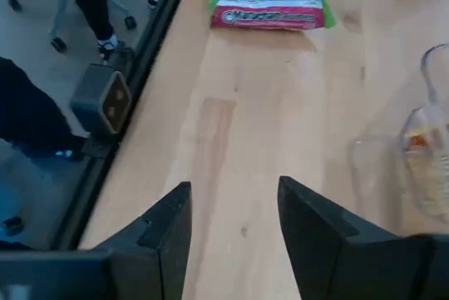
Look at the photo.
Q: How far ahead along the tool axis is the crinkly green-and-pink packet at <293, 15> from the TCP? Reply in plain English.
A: Roughly 25.4 centimeters ahead of the tips.
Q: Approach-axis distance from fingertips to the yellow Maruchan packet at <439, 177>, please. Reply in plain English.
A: 8.7 centimeters along the approach axis.
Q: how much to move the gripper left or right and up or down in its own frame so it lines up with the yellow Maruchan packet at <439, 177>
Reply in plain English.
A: Move 16.9 centimeters to the right and 3.5 centimeters down.
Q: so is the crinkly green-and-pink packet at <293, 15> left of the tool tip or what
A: no
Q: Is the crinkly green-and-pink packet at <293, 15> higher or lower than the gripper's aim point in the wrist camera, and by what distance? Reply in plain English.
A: About 9.4 centimeters up.
